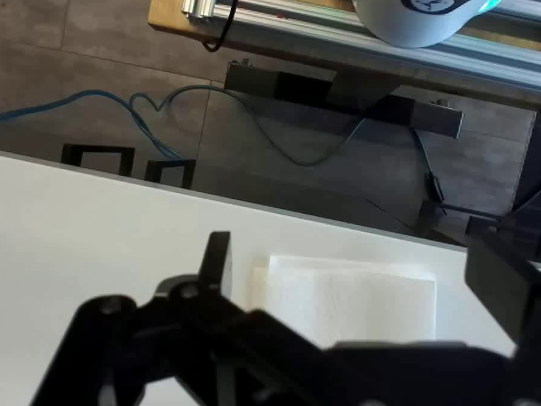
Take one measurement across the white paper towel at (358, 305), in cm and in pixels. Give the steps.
Real size ≈ 17.4 cm
Edges: (249, 298), (435, 310)
Size in pixels = √((435 − 249)² + (310 − 298)²) = 186 px
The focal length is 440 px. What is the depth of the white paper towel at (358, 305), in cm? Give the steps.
Distance = focal length × real size ÷ size in pixels = 440 × 17.4 ÷ 186 = 41.2 cm
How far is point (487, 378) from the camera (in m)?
0.087
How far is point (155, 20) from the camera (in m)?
0.544
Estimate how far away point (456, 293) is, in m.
0.421
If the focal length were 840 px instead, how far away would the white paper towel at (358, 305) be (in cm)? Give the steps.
Distance = focal length × real size ÷ size in pixels = 840 × 17.4 ÷ 186 = 78.6 cm
